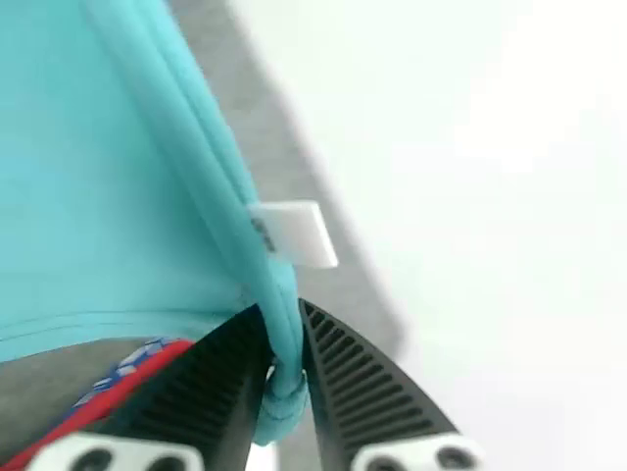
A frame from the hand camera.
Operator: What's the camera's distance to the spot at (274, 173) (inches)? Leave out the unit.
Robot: 19.5
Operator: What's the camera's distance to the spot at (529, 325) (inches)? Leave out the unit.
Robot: 21.6
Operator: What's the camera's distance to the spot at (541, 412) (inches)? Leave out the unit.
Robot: 22.9
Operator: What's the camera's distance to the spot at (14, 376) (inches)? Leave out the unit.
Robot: 11.7
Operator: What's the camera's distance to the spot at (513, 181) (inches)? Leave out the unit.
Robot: 18.7
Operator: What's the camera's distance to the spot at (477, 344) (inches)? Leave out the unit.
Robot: 23.6
